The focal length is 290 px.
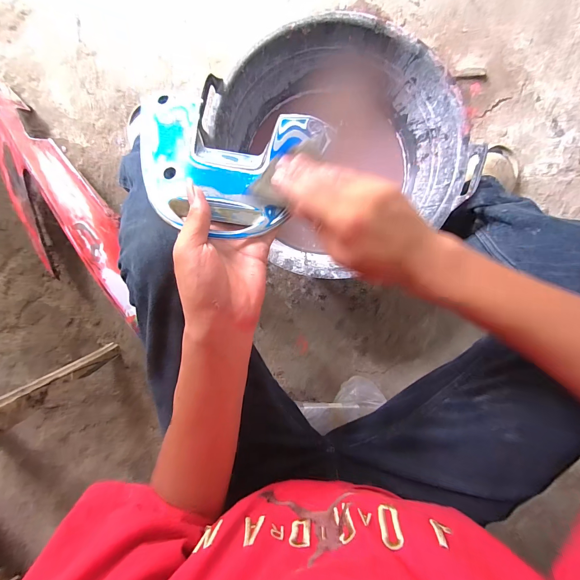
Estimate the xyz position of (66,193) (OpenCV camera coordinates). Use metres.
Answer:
(-0.474, -0.205, 0.580)

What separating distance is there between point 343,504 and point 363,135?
702 millimetres

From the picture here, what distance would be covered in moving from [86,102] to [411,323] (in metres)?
0.965

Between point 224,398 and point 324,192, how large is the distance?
0.657 ft

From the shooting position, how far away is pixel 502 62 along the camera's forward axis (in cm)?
72.9

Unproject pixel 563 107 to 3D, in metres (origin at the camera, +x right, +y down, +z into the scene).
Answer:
(0.662, -0.446, 0.729)

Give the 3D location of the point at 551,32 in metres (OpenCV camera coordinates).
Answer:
(0.647, -0.641, 0.735)

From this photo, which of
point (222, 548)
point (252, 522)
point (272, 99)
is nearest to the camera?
point (222, 548)

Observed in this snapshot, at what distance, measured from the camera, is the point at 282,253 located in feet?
1.753

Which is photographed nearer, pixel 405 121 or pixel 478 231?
pixel 478 231

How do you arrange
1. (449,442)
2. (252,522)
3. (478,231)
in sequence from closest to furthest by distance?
(252,522) < (449,442) < (478,231)

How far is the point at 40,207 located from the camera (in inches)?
25.21

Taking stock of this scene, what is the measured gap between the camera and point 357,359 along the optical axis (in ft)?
2.346

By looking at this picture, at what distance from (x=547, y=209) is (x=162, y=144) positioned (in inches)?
34.16

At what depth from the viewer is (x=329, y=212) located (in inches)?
9.25

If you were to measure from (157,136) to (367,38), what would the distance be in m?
0.495

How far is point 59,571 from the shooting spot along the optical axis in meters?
0.216

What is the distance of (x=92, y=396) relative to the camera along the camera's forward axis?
26.62 inches

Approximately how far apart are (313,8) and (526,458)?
968mm

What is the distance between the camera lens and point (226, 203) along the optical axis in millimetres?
254

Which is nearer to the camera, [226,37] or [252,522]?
[252,522]

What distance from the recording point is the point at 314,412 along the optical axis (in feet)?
1.778

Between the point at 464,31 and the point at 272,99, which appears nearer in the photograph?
the point at 272,99
